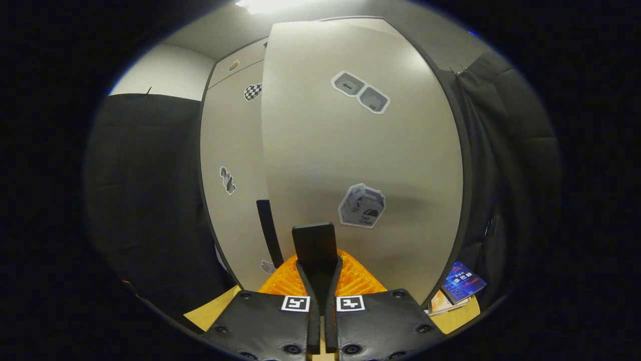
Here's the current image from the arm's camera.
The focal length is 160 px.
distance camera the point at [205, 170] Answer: The camera is 29.0 cm from the point at [205, 170].
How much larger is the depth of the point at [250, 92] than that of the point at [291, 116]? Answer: Estimated 5.5 cm.
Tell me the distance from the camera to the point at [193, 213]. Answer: It's roughly 80.0 cm from the lens.
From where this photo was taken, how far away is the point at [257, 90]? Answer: About 23.5 cm.
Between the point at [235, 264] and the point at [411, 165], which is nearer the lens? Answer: It's the point at [411, 165].
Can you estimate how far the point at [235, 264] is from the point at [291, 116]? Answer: Around 39.5 cm.
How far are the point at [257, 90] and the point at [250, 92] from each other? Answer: About 1.9 cm.
